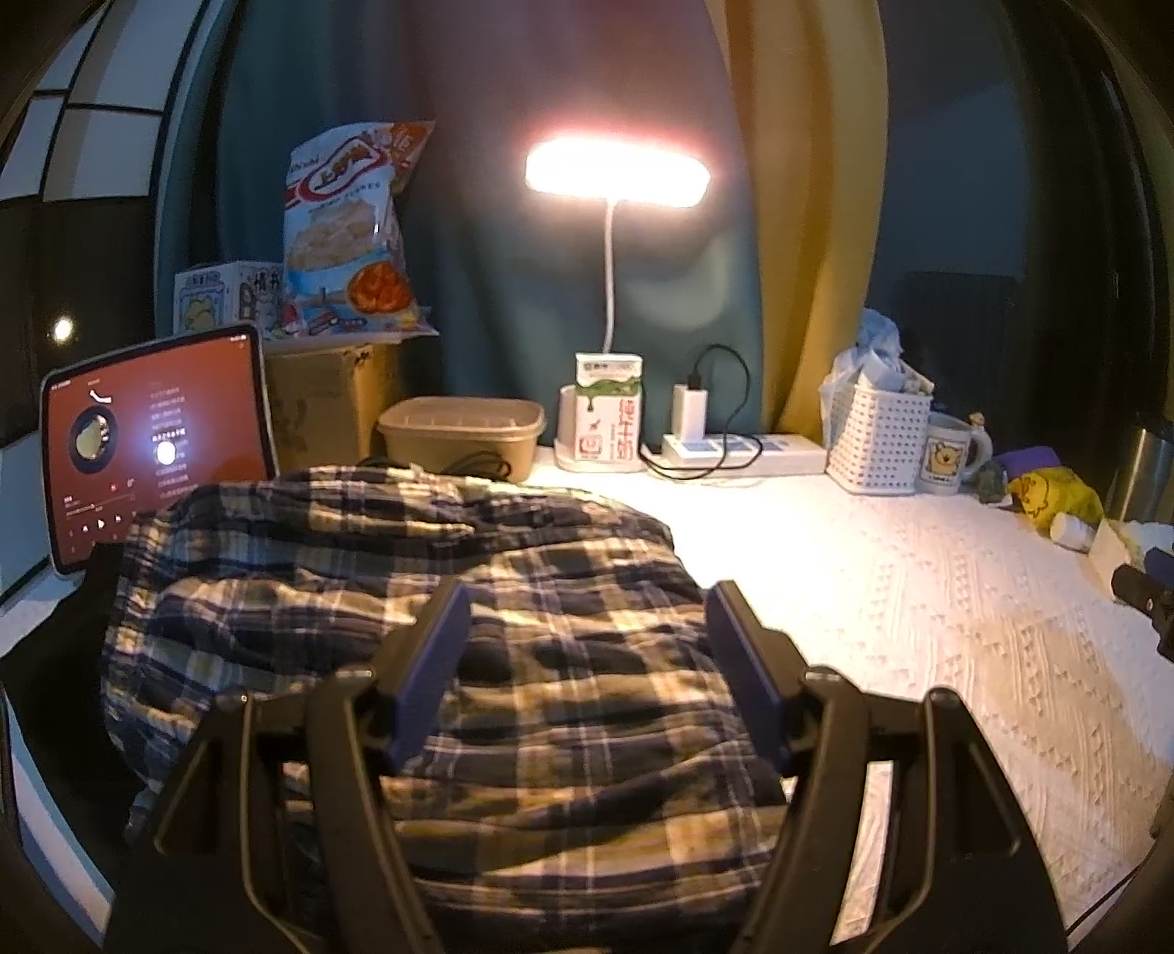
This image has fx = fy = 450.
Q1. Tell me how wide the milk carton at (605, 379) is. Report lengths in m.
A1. about 0.07 metres

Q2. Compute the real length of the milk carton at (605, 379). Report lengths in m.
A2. about 0.12 metres

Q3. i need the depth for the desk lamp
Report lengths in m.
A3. about 0.31 metres

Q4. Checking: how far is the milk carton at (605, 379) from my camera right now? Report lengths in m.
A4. about 0.43 metres

